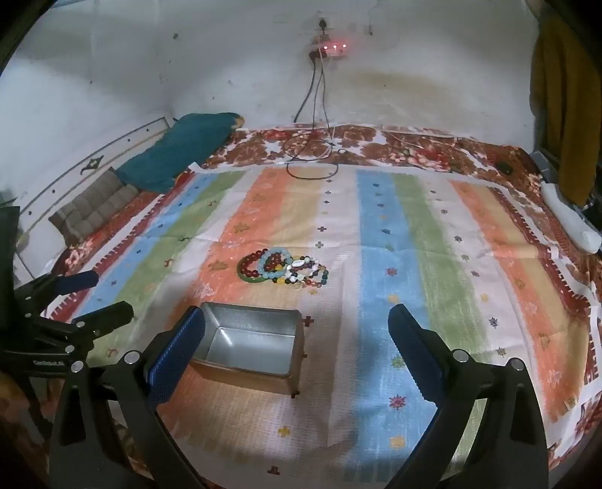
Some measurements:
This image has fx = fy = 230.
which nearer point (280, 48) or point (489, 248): point (489, 248)
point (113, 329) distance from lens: 11.4 centimeters
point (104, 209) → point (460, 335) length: 107.6 centimeters
